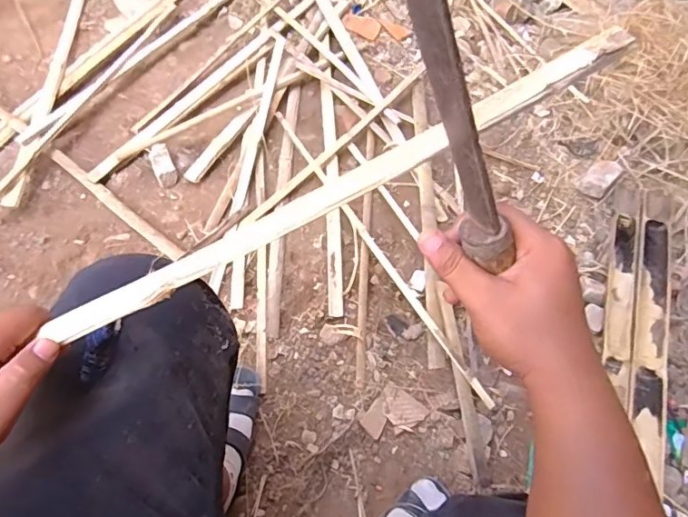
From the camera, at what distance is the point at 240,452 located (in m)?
0.738

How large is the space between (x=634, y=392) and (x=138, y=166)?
3.430ft

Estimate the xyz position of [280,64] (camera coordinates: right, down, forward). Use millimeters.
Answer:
(-154, -463, 1219)

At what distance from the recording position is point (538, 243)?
1.050 feet

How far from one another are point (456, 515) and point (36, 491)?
1.070 ft

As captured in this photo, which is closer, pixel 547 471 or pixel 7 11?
pixel 547 471

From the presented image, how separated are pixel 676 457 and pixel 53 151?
1296mm

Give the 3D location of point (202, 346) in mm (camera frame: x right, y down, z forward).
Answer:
(-127, 79, 456)

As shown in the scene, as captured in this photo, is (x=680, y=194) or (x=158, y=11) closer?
(x=680, y=194)

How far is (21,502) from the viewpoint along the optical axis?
38.0cm

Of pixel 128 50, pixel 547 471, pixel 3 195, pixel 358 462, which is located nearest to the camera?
pixel 547 471

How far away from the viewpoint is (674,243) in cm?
106.8

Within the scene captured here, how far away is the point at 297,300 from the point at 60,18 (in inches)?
40.80

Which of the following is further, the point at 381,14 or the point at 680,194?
the point at 381,14

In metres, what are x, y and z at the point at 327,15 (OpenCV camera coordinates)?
(-0.046, -0.660, 1.386)

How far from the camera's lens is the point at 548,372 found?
0.986 feet

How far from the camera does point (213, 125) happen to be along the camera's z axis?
1.142 m

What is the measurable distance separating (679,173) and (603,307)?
46.9cm

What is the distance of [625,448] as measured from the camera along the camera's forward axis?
0.282m

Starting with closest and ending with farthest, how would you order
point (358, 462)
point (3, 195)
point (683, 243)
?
point (358, 462) → point (3, 195) → point (683, 243)

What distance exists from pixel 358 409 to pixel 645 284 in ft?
2.068

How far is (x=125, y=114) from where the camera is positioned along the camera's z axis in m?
1.168

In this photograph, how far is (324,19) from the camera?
4.507ft
